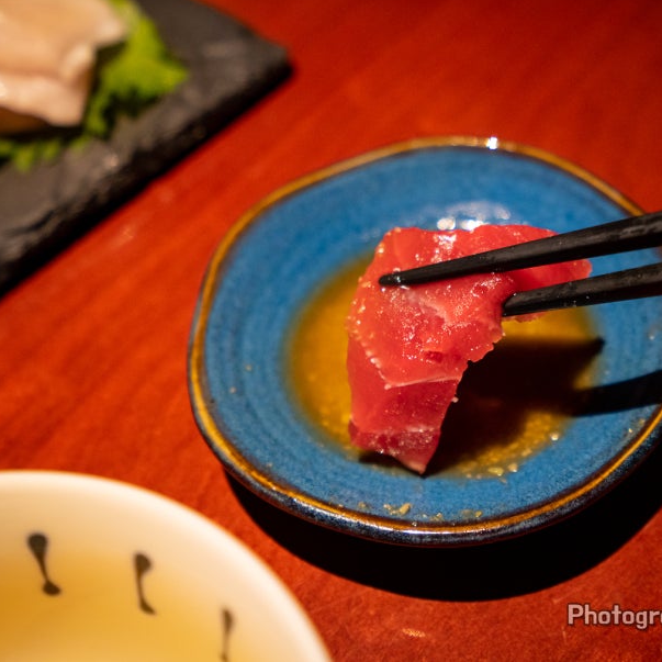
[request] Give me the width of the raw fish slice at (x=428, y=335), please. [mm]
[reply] Best guess: 25 millimeters.
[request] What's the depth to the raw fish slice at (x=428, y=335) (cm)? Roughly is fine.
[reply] The raw fish slice at (x=428, y=335) sits about 19 centimeters away.
